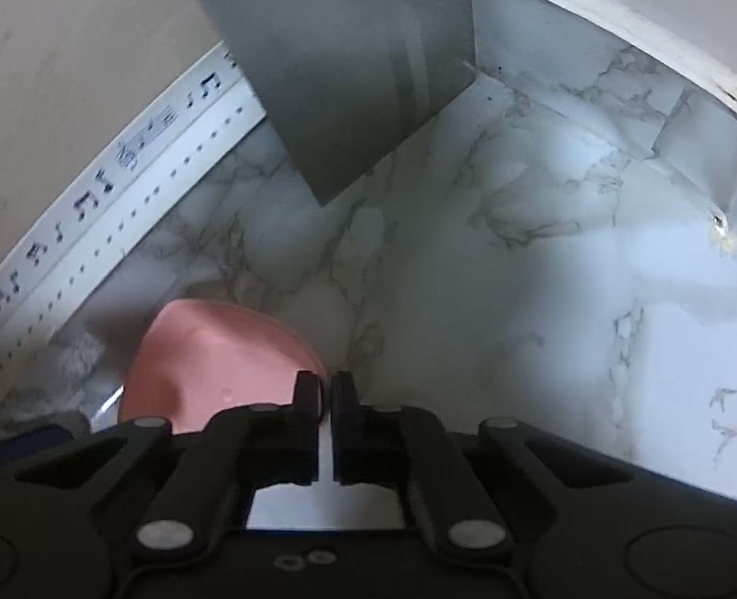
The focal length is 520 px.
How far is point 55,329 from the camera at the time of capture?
0.152 m

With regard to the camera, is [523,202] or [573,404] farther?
[523,202]

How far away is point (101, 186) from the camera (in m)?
0.150

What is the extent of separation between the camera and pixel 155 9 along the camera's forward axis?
0.409 feet

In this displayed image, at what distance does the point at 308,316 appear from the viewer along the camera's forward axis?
198 millimetres

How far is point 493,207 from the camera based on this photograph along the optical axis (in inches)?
7.81

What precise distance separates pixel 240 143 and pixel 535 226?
112 millimetres

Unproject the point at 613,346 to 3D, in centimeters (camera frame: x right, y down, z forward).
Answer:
(8.7, 1.8, 17.3)

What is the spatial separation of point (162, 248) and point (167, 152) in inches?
1.34

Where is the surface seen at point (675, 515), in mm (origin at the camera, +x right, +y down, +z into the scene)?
(42, 30, 59)

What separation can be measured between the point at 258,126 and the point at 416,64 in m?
0.066

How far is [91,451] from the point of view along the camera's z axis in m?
0.079

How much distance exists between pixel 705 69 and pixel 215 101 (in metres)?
0.166

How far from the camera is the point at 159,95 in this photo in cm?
14.7

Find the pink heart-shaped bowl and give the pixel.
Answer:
[221, 365]

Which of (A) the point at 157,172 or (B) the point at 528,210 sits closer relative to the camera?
(A) the point at 157,172

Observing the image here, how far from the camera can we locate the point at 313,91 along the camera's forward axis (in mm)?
166

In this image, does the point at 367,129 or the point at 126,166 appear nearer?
the point at 126,166
